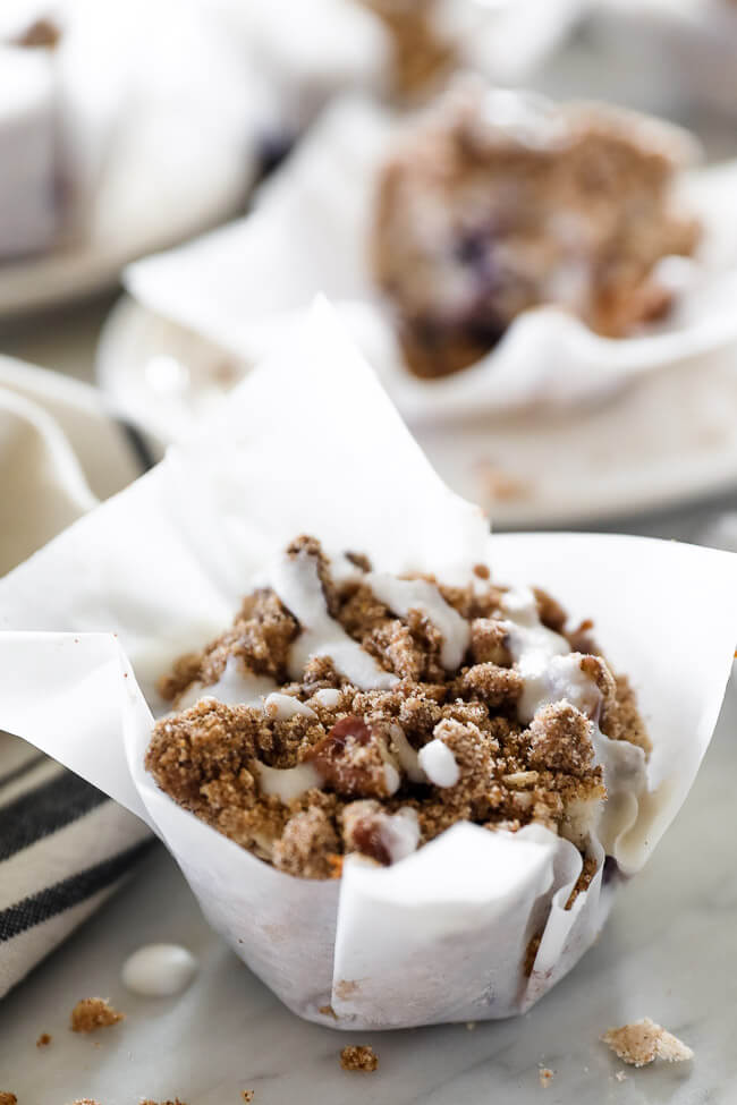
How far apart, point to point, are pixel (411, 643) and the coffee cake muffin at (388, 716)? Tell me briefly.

It comes to 1.6 cm.

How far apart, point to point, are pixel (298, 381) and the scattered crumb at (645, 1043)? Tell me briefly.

It comes to 12.3 cm.

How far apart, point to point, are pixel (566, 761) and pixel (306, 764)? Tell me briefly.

It comes to 3.7 cm.

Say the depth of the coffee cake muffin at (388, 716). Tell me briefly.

Somewhere near 27.9 cm.

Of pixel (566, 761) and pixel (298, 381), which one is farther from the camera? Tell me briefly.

My answer is pixel (298, 381).

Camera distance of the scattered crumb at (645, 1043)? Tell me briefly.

28.2 cm.

